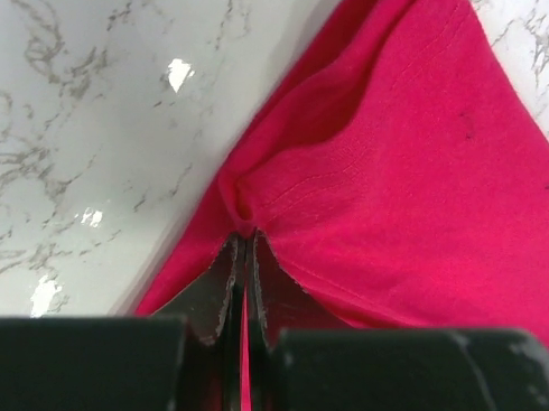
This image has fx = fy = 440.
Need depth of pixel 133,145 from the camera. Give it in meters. 0.123
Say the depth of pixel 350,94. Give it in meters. 0.143
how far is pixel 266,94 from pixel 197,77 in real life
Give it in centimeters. 2.3
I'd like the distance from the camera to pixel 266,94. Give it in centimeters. 13.2
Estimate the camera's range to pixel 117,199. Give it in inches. 5.2
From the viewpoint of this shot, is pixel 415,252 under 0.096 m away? no
